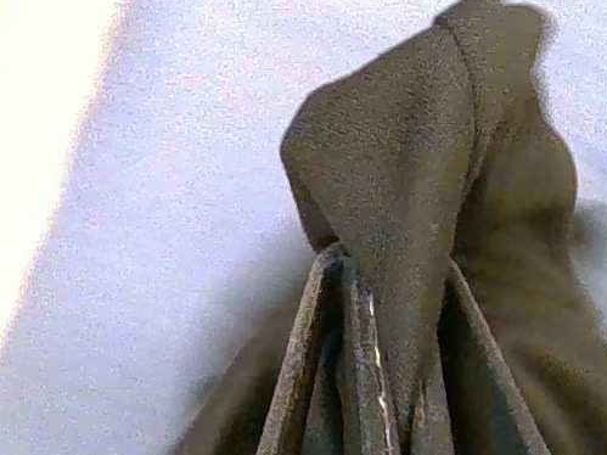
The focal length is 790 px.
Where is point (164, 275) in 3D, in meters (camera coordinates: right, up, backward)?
(-0.038, -0.013, -0.214)

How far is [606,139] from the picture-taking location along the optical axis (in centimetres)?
22.4

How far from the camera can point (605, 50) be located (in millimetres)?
230

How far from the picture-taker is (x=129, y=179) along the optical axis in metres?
0.223

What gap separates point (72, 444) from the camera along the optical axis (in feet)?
0.670

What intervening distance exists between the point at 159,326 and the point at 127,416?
0.025 metres

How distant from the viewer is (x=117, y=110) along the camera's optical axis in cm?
23.0

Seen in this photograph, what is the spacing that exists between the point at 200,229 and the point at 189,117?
1.32 inches

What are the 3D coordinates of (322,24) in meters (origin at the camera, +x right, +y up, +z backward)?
(0.006, 0.058, -0.234)

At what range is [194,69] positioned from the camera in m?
0.232

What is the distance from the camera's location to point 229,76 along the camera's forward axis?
0.758ft

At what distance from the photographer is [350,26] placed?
0.768 ft

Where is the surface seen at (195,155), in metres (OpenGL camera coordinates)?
(-0.030, 0.020, -0.224)

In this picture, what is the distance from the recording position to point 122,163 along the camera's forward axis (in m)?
0.225

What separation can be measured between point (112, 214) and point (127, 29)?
5.7cm
